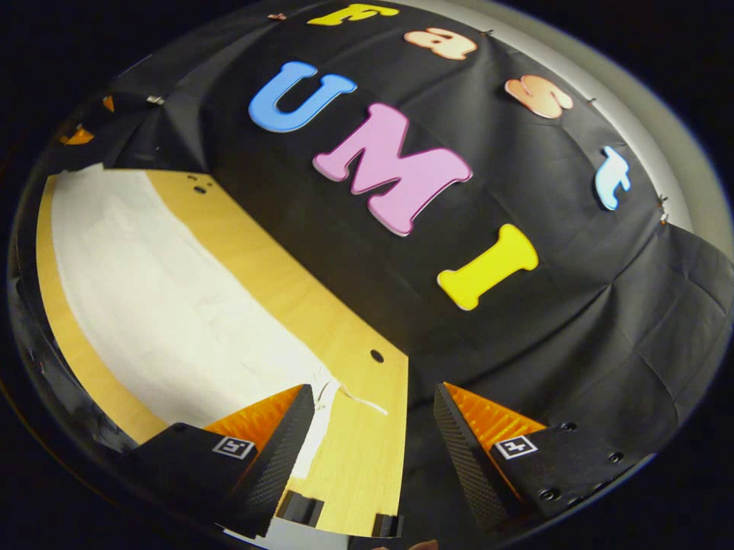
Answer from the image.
depth of the thin drawstring @ (352, 399)
Report lengths in cm. Just the number.
=> 50.1
The trousers @ (174, 305) — depth in cm? Just the number.
=> 34.2
Let me know the depth of pixel (274, 388). Report lengths in cm. Just the number.
=> 37.9
Camera-to-pixel (506, 231) range in cm? Just the number.
=> 59.3
How distant is the trousers @ (174, 305) from the thin drawstring @ (352, 399) in cm? Just the number.
=> 44.5
From the viewpoint of this shot, is pixel (532, 356) under 200 cm away? Reply YES or NO.
=> YES
